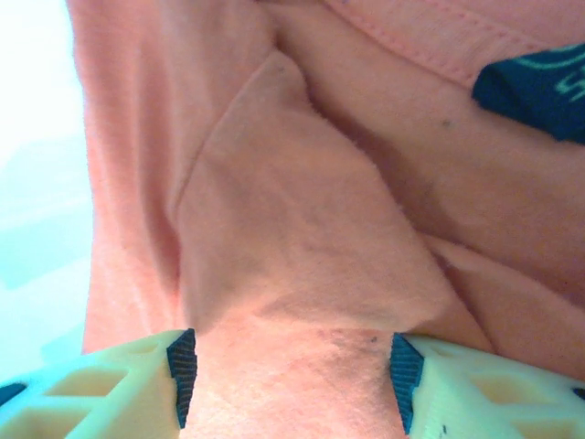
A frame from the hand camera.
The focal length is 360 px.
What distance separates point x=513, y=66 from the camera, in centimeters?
6.4 centimeters

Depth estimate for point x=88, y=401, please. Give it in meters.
0.059 meters

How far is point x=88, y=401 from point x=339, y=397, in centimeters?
6.4 centimeters

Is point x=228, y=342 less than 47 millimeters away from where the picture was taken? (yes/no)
no

